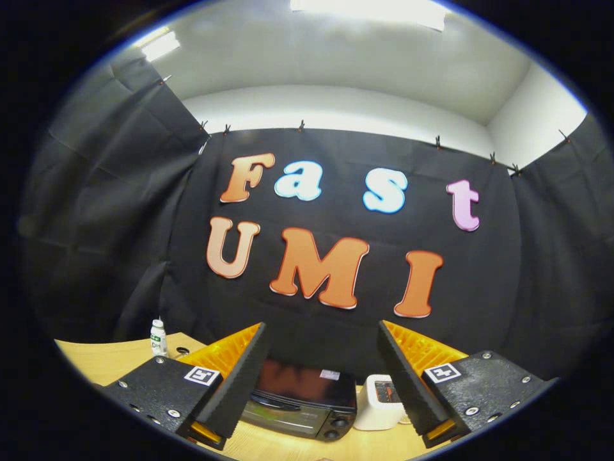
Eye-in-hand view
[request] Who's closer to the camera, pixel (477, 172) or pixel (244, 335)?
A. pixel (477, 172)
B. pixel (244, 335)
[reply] B
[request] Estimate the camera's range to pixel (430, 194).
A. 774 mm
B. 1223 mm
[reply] A
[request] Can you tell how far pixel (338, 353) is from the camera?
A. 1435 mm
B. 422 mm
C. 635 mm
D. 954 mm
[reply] C
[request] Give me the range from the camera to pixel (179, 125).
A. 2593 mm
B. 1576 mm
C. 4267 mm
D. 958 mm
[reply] D
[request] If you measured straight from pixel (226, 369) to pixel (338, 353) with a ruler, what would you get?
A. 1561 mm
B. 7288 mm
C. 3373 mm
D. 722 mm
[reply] D
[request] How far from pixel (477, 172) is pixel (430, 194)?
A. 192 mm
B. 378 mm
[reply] B
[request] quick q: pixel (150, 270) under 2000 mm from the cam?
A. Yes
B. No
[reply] A
